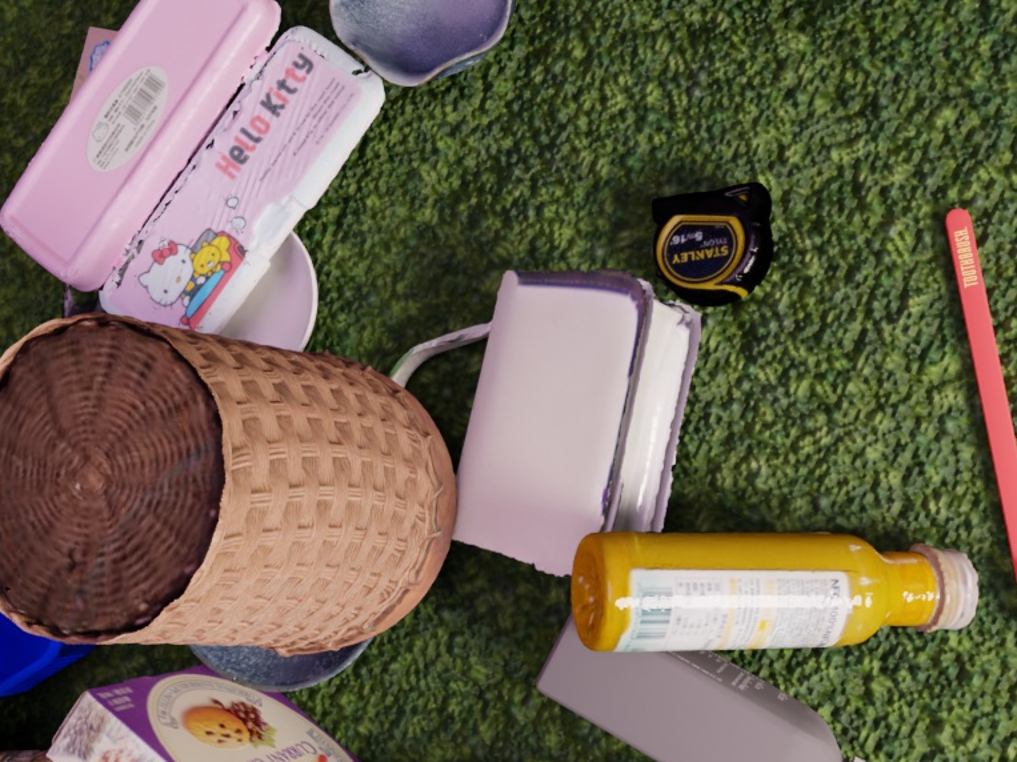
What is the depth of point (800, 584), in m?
0.536
